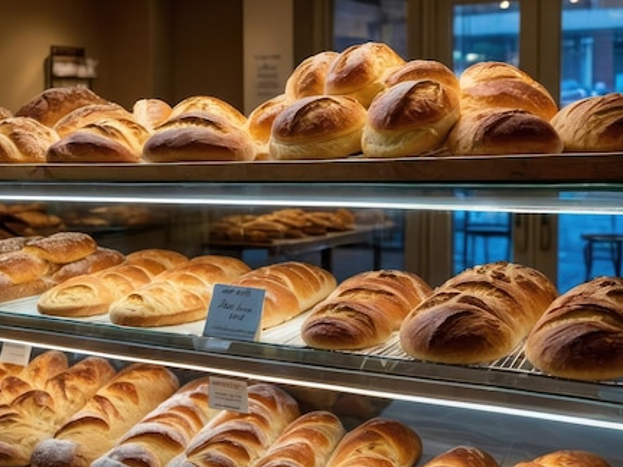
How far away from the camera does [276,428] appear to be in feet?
6.39

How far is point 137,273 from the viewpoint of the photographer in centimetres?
208

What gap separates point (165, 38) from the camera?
6.93 m

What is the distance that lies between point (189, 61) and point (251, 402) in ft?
17.5

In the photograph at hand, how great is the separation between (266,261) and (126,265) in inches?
99.9

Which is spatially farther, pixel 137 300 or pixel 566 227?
pixel 566 227

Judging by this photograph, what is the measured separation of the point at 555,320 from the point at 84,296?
1.03 metres

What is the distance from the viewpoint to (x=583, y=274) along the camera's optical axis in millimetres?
5465

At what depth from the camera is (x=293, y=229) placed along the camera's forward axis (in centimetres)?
493

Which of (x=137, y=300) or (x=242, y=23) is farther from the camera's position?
(x=242, y=23)

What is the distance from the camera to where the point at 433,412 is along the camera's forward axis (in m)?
2.14

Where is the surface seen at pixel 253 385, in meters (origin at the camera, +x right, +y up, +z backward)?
(-0.14, -0.37, -2.13)

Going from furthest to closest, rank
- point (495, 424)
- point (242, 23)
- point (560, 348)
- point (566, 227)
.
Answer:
point (242, 23) > point (566, 227) > point (495, 424) > point (560, 348)

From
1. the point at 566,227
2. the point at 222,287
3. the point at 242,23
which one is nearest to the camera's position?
the point at 222,287

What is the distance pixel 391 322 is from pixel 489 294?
0.20m

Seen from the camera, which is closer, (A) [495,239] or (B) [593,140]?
(B) [593,140]

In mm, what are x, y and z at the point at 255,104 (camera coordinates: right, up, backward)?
(-409, 948, -6364)

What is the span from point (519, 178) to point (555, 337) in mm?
262

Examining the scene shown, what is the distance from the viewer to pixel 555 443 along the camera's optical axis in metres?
1.94

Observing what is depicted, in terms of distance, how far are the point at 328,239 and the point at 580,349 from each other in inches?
145

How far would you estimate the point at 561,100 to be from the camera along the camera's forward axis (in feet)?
18.0

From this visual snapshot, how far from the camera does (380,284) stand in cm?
178

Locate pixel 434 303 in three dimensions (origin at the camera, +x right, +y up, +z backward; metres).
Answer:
(0.22, -0.12, -1.56)
